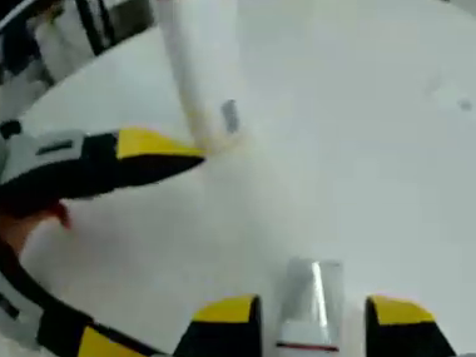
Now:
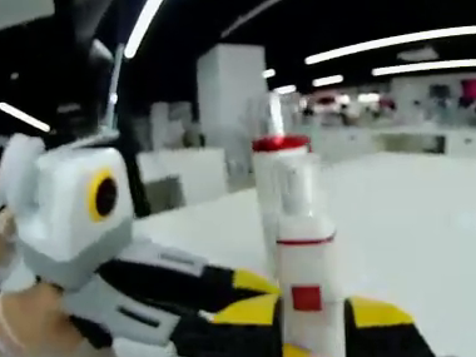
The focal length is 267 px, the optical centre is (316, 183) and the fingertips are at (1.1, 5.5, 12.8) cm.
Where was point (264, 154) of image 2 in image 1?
[170, 0]
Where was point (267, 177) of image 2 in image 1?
[173, 26]
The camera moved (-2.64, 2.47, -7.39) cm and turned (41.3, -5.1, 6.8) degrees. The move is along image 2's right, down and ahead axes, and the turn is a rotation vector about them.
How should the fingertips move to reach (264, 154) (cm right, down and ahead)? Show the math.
In image 1: (170, 0)
Lens distortion: too large to triangulate
Estimated depth ≈ 21.2 cm
Right of the camera = (x − centre x) × depth ÷ focal length = (264 − 316) × 21.2 ÷ 267 = -4.1 cm
Down from the camera = (y − centre y) × depth ÷ focal length = (154 − 183) × 21.2 ÷ 267 = -2.3 cm
From the fingertips = (right, down, depth) − fingertips = (-4.1, -2.3, 21.2) − (1.1, 5.5, 12.8) = (-5.2, -7.8, 8.4) cm
Would the fingertips close on that exact spot? no
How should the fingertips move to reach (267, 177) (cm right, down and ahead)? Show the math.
In image 1: (173, 26)
Lens distortion: too large to triangulate
Estimated depth ≈ 21.5 cm
Right of the camera = (x − centre x) × depth ÷ focal length = (267 − 316) × 21.5 ÷ 267 = -3.9 cm
Down from the camera = (y − centre y) × depth ÷ focal length = (177 − 183) × 21.5 ÷ 267 = -0.5 cm
From the fingertips = (right, down, depth) − fingertips = (-3.9, -0.5, 21.5) − (1.1, 5.5, 12.8) = (-5.0, -6.0, 8.7) cm
Would the fingertips close on that exact spot? no
